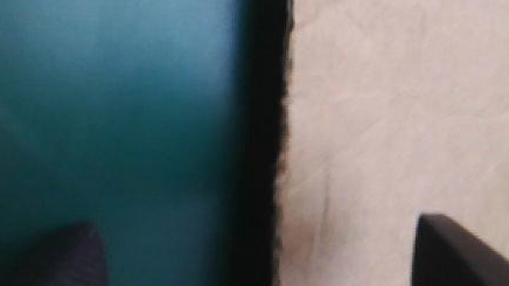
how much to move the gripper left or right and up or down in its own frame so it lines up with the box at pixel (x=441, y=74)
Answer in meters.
0.052 m to the right, then 0.025 m up
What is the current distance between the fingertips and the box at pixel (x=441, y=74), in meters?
roughly 0.078 m
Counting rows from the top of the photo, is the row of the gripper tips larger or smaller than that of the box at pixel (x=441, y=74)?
larger
